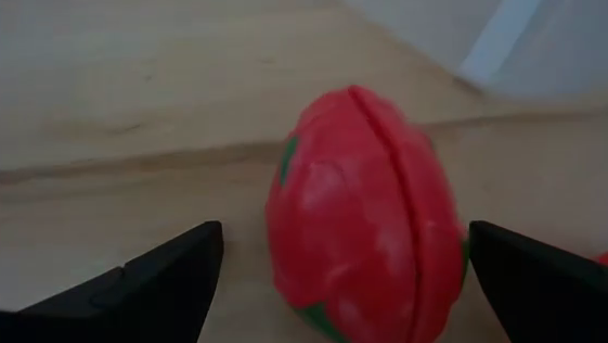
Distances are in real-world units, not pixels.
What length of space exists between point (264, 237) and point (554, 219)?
0.100 m

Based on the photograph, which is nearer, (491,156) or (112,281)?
(112,281)

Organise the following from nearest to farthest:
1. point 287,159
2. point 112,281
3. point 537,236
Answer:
point 112,281 → point 287,159 → point 537,236

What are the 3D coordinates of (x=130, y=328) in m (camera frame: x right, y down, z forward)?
(-0.031, 0.028, 0.063)

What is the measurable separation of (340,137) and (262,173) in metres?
0.042

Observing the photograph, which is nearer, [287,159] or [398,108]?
[287,159]

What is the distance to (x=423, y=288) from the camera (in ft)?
0.247

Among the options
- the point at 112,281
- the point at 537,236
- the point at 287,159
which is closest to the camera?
the point at 112,281

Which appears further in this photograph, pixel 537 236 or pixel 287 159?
pixel 537 236

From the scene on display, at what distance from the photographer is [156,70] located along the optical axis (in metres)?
0.126

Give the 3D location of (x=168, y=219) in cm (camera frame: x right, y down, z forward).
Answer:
(-4.4, 1.6, 11.6)

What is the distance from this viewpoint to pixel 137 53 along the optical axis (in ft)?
0.417

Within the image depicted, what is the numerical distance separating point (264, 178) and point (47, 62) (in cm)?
8.8

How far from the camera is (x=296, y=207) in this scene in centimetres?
8.2

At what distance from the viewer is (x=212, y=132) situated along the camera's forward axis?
0.399ft

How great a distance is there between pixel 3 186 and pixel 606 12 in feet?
0.747

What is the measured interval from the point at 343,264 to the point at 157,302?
0.039 metres

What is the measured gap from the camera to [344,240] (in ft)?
0.251

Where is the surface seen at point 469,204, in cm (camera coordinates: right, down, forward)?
(5.7, 1.1, 11.8)

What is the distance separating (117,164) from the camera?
0.119m

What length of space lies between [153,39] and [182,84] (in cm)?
2.0

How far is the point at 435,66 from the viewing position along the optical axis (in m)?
0.127

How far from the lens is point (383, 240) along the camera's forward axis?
7.5 centimetres
